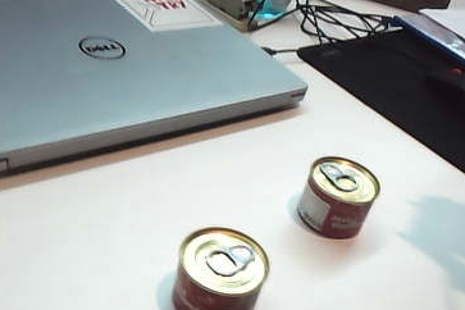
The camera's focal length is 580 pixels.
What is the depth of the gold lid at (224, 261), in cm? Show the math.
True span ≈ 5.3 cm
Edges: (181, 250), (268, 272)
Span in the image = sqrt((268 - 181)^2 + (272 - 250)^2) = 90 px
Distance from the camera = focal length * true span / span in the image = 580 * 5.3 / 90 = 34.2 cm
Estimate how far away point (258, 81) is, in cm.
54.5
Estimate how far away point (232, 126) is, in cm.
51.9
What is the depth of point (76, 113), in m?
0.440
